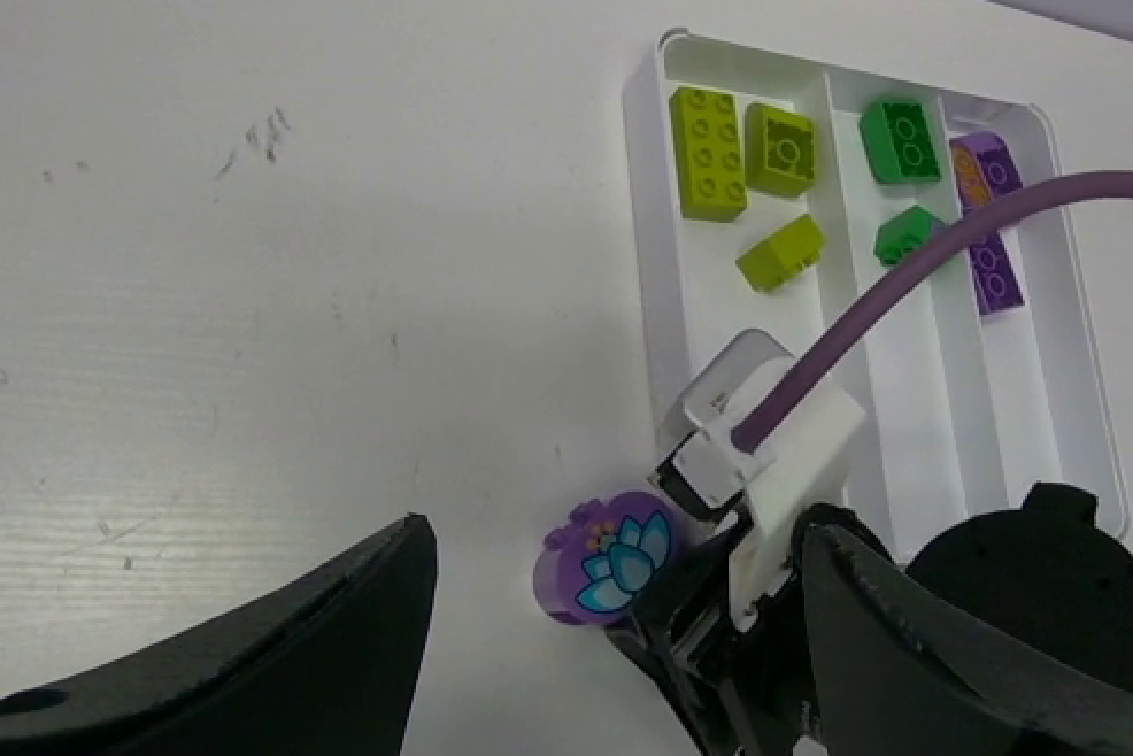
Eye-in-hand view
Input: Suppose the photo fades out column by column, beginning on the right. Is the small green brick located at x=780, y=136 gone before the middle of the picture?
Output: yes
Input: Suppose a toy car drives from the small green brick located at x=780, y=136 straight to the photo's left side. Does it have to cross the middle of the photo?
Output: yes
